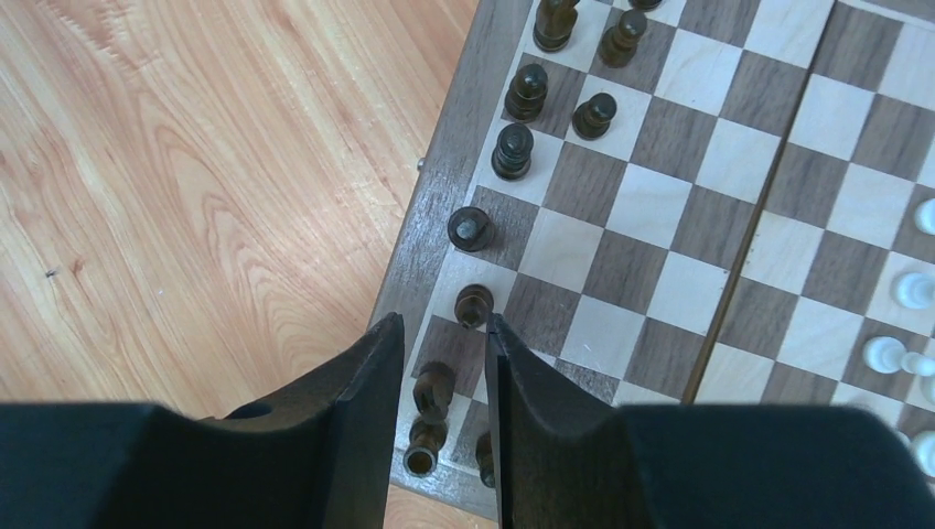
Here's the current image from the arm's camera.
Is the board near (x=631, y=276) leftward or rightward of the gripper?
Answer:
Right.
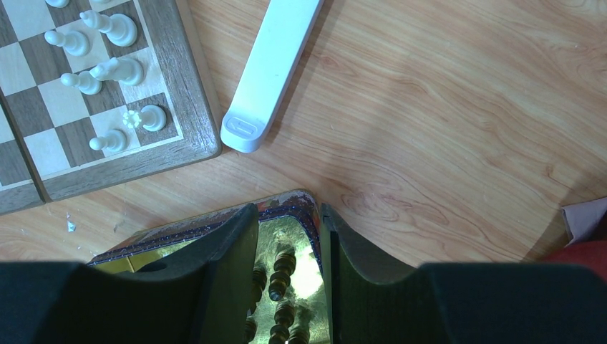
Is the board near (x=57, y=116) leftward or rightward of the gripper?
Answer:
Left.
